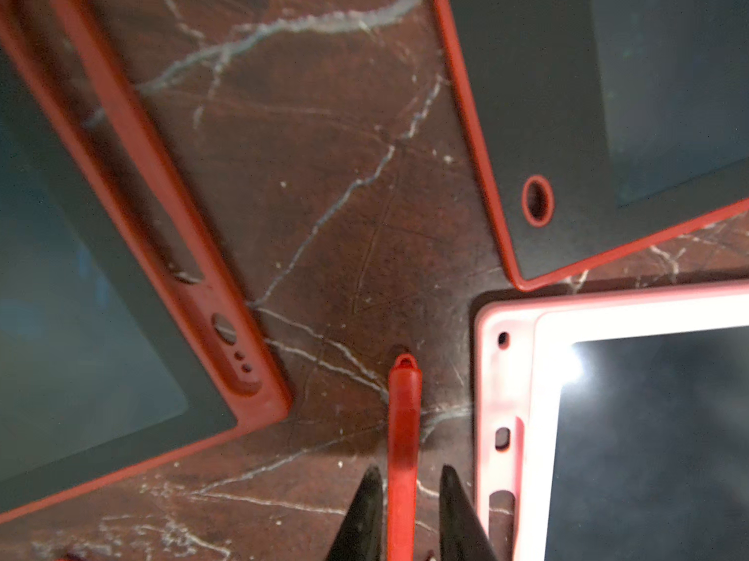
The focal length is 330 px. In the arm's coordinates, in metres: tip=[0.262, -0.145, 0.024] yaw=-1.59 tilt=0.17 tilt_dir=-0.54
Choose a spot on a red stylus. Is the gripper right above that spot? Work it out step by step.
Red stylus: at (405, 383)
Spot straight below the gripper: (408, 469)
Offset right in the picture ≈ -0.001 m
Offset up in the picture ≈ 0.028 m
Picture right, in the arm's axes = (cos(yaw), sin(yaw)) = (cos(-1.59), sin(-1.59)) = (-0.019, -1.000)
Picture up, in the arm's axes = (-sin(yaw), cos(yaw)) = (1.000, -0.019)
Move = offset right × picture right + offset up × picture up = -0.001 × (-0.019, -1.000) + 0.028 × (1.000, -0.019) = (0.028, 0.000) m
New position = tip + move = (0.262, -0.145) + (0.028, 0.000) = (0.290, -0.145) m
Length of the move = √(0.028² + 0.000²) = 0.028 m
Lined up (within 0.02 m)? 0.028 ≥ 0.02, so no
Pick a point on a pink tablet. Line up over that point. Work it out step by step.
Pink tablet: at (680, 412)
Spot straight below the gripper: (408, 469)
Offset right in the picture ≈ 0.084 m
Offset up in the picture ≈ 0.013 m
Picture right, in the arm's axes = (cos(yaw), sin(yaw)) = (cos(-1.59), sin(-1.59)) = (-0.019, -1.000)
Picture up, in the arm's axes = (-sin(yaw), cos(yaw)) = (1.000, -0.019)
Move = offset right × picture right + offset up × picture up = 0.084 × (-0.019, -1.000) + 0.013 × (1.000, -0.019) = (0.011, -0.084) m
New position = tip + move = (0.262, -0.145) + (0.011, -0.084) = (0.273, -0.229) m
Length of the move = √(0.011² + (-0.084)²) = 0.085 m
Lined up already (within 0.02 m)? 0.085 ≥ 0.02, so no
